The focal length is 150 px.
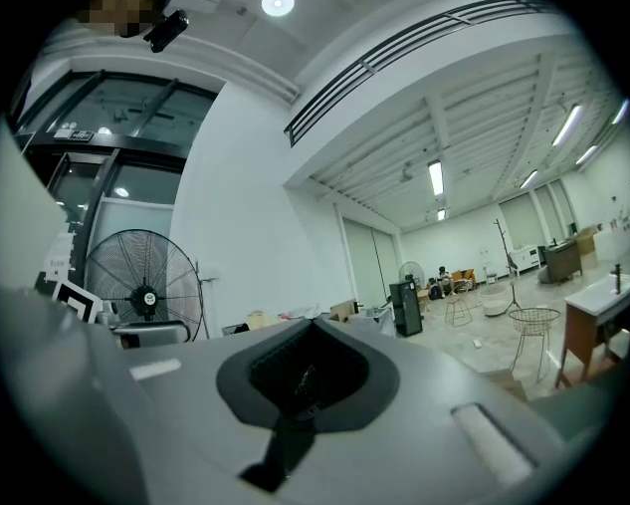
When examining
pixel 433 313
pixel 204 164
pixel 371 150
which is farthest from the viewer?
pixel 433 313

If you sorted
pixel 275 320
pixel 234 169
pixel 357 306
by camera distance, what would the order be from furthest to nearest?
pixel 357 306 > pixel 234 169 > pixel 275 320

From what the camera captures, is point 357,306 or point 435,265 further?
point 435,265

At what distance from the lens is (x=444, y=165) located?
75.53 inches

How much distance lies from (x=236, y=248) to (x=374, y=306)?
9.729ft

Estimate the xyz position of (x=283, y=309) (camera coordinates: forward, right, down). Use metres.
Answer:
(1.468, -0.323, 0.577)

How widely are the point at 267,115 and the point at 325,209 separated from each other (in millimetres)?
2046

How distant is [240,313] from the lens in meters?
1.177

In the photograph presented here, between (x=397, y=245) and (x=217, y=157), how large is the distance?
18.109ft

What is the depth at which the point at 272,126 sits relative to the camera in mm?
2051

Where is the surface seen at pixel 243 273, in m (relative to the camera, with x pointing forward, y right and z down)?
(1.287, -0.648, 0.192)

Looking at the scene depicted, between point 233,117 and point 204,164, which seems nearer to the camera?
point 204,164

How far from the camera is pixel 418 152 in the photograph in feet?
5.617

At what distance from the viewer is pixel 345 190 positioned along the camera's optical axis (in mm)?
2619

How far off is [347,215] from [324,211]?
2.820ft

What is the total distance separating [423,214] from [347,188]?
321.7 cm

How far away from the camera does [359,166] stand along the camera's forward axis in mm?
2024

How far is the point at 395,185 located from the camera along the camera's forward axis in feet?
8.409

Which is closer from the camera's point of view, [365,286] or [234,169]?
[234,169]

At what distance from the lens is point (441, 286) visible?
4020 mm

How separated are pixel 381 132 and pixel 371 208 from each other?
2.170m

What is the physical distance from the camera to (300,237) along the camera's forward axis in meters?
1.884

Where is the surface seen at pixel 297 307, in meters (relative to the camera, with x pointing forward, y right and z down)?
(1.588, -0.195, 0.597)
